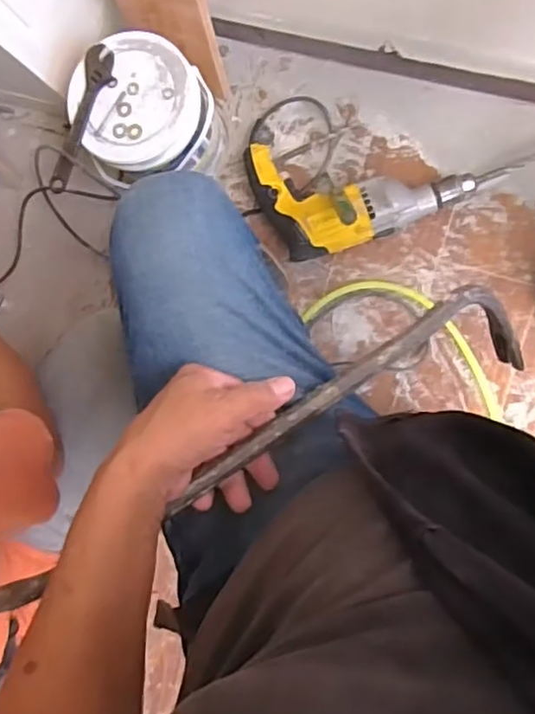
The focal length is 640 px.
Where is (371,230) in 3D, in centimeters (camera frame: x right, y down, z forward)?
(14.6, -17.8, 90.1)

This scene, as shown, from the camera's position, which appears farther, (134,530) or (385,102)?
(385,102)

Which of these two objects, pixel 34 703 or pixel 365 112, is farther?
pixel 365 112

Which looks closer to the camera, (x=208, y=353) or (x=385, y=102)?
(x=208, y=353)

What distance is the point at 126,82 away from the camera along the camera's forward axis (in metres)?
0.802

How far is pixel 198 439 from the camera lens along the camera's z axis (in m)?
0.426

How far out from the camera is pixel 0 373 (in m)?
0.625

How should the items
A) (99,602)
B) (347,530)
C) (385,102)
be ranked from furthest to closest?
(385,102) → (99,602) → (347,530)

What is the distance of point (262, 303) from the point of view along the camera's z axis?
529mm

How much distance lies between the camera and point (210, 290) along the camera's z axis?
50.4 cm

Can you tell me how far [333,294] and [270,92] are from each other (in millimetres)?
332

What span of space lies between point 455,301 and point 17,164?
841mm

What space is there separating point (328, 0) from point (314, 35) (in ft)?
0.265

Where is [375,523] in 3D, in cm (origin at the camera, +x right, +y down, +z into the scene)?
(5.6, 8.7, 34.2)

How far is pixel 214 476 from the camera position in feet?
1.551

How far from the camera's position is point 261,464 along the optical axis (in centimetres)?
49.4

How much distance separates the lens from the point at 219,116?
98.3 cm

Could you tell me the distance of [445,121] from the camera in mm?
954

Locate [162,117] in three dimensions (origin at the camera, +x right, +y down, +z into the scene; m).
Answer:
(-0.134, -0.308, 0.802)

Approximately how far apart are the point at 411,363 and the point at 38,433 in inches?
23.07

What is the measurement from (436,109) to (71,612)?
2.790ft

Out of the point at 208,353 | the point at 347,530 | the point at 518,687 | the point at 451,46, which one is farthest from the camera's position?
the point at 451,46

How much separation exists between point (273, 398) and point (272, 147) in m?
0.632
